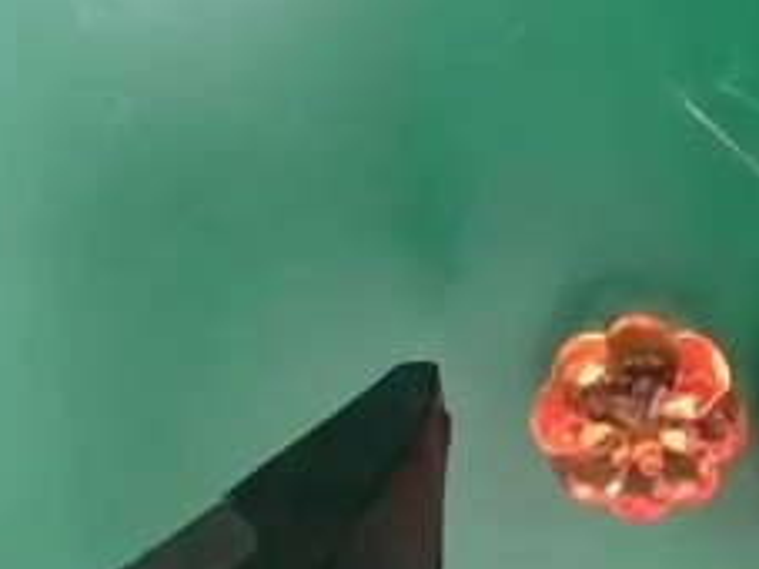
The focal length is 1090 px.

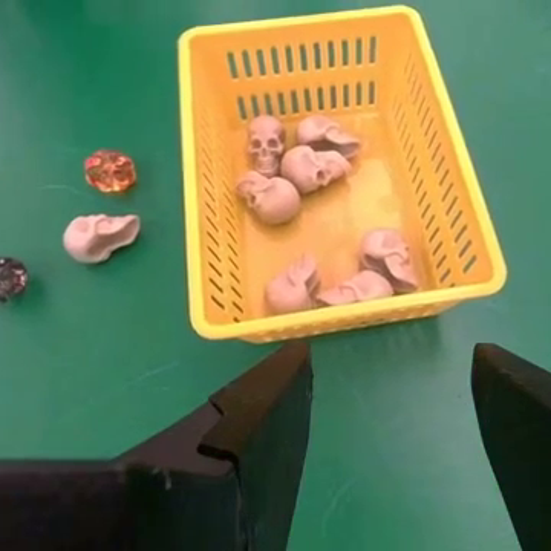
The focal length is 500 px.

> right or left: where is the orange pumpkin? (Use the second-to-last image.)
right
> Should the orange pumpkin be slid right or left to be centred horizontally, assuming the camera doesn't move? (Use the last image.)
right
